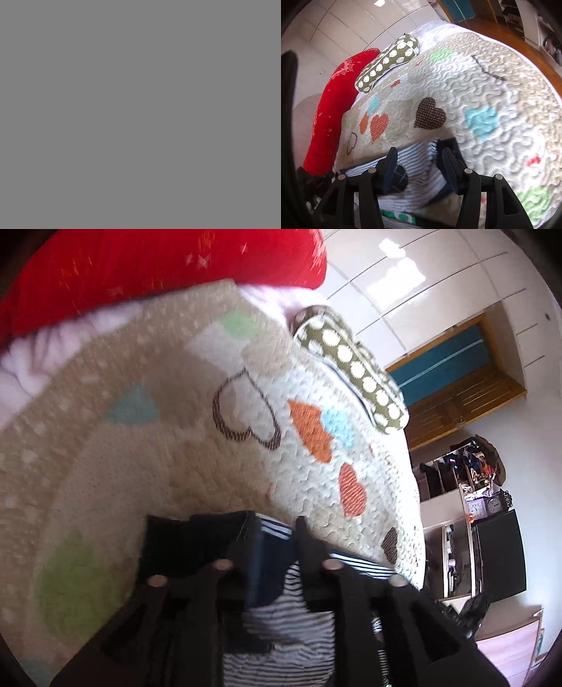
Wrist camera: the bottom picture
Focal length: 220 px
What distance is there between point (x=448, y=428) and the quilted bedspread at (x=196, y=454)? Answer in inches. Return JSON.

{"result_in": 106.7}

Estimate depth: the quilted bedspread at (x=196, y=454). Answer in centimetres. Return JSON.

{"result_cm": 19.2}

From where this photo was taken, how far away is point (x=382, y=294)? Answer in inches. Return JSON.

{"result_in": 48.6}

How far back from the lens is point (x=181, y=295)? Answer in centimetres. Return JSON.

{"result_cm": 24.3}

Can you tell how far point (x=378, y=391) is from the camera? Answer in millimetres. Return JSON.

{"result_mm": 485}

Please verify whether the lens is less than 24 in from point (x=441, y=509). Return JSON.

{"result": false}

